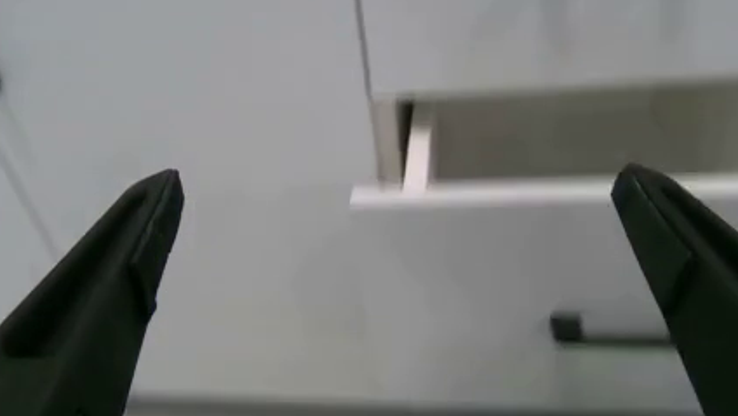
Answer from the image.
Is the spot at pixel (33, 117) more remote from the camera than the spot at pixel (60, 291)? yes
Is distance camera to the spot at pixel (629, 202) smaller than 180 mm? yes
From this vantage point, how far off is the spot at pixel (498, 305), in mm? The image puts the spot at pixel (498, 305) at a depth of 406 mm.
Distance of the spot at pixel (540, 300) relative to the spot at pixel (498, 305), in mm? Measured point to point, the spot at pixel (498, 305) and the spot at pixel (540, 300) are 29 mm apart.
